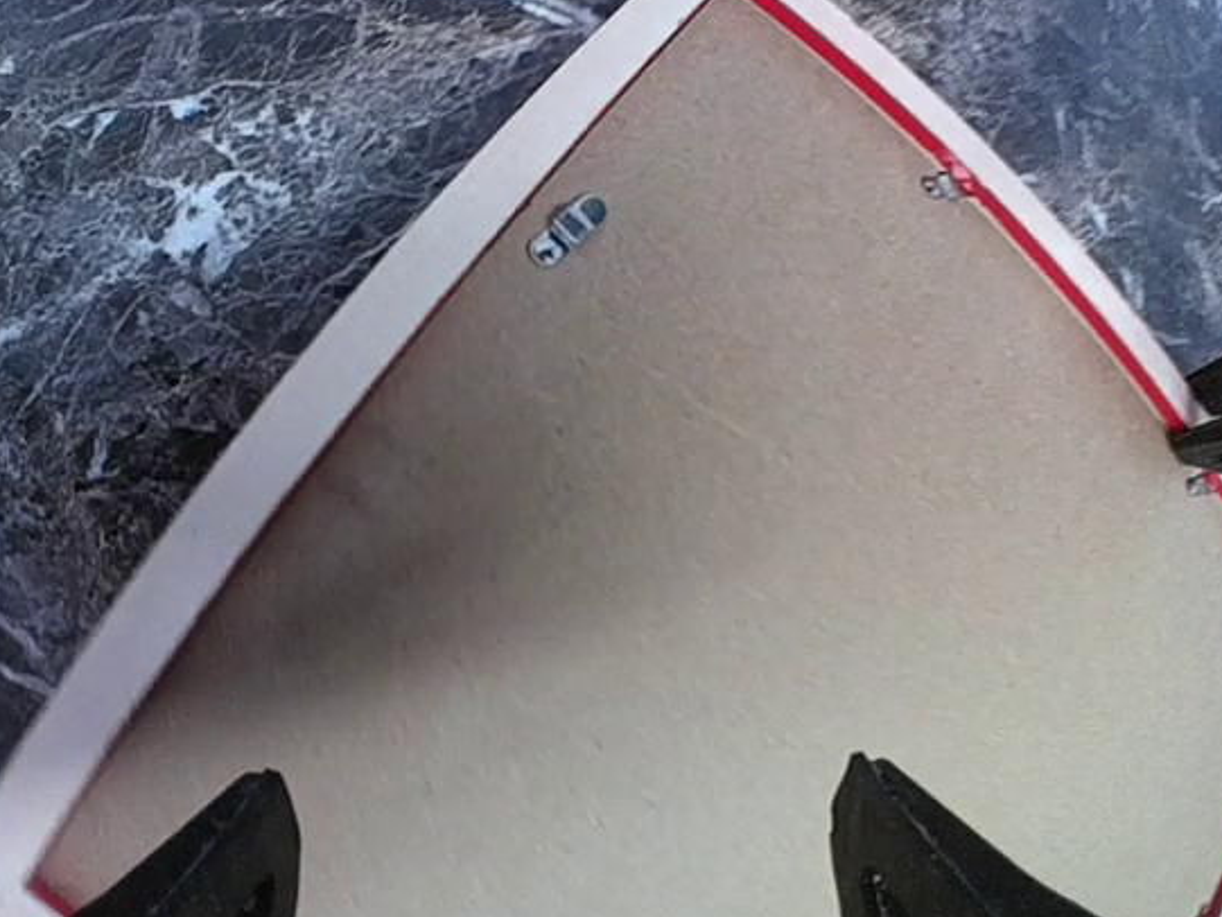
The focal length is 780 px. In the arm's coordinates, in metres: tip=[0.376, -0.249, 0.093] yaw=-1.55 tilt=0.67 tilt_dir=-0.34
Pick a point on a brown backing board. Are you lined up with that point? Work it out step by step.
Brown backing board: pixel (742, 498)
Spot straight below the gripper: (477, 717)
Gap right in the image ≈ 0.064 m
Gap up in the image ≈ 0.049 m
Image right, in the arm's axes = (cos(yaw), sin(yaw)) = (cos(-1.55), sin(-1.55)) = (0.021, -1.000)
Image up, in the arm's axes = (-sin(yaw), cos(yaw)) = (1.000, 0.021)
Move = gap right * image right + gap up * image up = 0.064 * (0.021, -1.000) + 0.049 * (1.000, 0.021) = (0.050, -0.063) m
New position = tip + move = (0.376, -0.249) + (0.050, -0.063) = (0.426, -0.312) m
Length of the move = sqrt(0.050^2 + (-0.063)^2) = 0.080 m
Lined up (within 0.02 m)? 0.080 >= 0.02, so no
